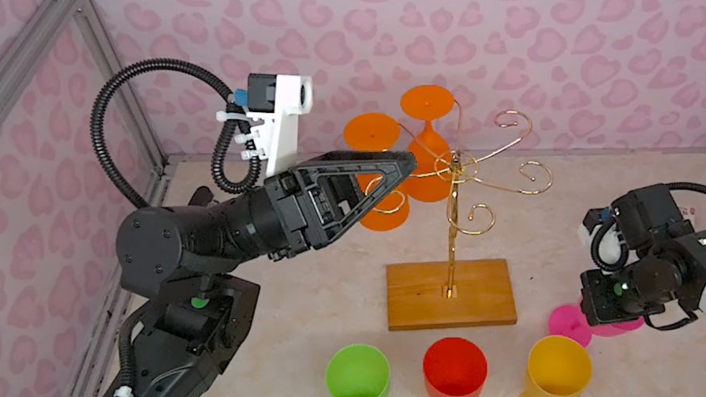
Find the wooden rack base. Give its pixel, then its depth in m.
(483, 287), 1.004 m
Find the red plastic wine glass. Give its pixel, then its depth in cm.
(456, 369), 78.3 cm
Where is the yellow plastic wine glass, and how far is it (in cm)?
(558, 372), 80.9 cm
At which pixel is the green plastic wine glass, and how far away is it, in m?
(358, 377), 0.812 m
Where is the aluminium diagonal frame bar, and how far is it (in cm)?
(54, 0), 90.0 cm
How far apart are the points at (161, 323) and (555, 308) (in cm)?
66.7
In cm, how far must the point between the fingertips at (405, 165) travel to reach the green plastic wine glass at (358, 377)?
43.1
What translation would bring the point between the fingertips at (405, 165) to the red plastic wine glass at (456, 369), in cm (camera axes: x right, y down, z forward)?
6.5, 25.0, 30.0
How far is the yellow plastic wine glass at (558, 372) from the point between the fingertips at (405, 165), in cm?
46.7
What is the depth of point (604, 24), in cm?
103.8
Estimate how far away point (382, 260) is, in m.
1.075
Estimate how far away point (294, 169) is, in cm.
44.5
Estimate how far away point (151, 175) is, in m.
1.259
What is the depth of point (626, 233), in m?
0.678
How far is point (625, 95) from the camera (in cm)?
115.5
